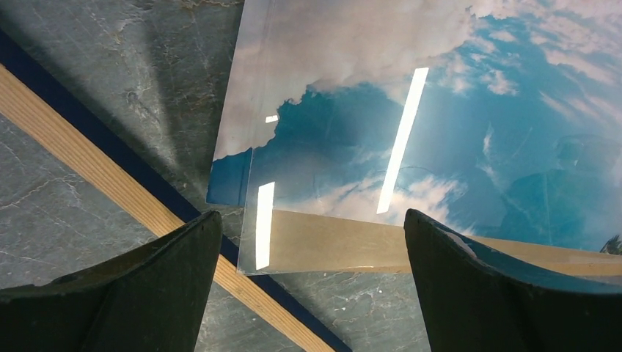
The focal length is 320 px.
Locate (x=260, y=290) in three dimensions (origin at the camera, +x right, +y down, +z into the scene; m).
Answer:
(-0.033, 0.068, 0.188)

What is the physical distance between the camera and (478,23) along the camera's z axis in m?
0.158

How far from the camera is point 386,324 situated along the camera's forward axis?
267mm

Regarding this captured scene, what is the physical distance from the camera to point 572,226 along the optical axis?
0.842ft

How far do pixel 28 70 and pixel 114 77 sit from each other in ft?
0.091

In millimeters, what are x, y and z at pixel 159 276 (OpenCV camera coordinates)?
(-44, 28, 89)

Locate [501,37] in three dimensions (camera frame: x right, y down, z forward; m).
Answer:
(0.097, -0.073, 0.164)

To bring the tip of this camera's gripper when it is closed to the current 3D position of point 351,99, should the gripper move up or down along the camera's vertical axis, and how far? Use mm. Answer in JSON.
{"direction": "up", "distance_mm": 58}

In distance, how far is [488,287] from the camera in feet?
0.252

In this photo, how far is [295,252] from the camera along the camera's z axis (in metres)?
0.197

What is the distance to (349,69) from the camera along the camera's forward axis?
153 millimetres

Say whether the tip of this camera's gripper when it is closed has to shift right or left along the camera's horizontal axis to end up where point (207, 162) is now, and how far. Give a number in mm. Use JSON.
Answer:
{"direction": "left", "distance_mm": 54}

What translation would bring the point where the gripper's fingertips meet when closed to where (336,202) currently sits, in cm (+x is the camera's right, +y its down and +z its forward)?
(1.4, -0.3, 3.9)

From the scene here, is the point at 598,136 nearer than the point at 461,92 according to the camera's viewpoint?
No

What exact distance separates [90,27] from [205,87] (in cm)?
4.8

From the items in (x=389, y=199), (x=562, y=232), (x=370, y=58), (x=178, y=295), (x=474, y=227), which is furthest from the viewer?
(x=562, y=232)

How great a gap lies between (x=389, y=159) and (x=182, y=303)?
12.8cm

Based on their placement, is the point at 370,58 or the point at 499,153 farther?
the point at 499,153

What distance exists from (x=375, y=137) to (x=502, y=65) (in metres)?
0.080

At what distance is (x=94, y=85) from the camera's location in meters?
0.135

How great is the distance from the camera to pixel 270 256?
191 millimetres

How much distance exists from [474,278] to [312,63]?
111mm

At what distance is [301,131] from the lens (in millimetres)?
161

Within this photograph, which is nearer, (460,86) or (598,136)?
(460,86)

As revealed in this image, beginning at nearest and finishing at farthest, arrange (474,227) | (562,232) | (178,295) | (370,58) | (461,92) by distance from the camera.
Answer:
1. (178,295)
2. (370,58)
3. (461,92)
4. (474,227)
5. (562,232)

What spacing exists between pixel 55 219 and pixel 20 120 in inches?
2.46

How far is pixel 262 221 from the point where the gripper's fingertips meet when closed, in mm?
42
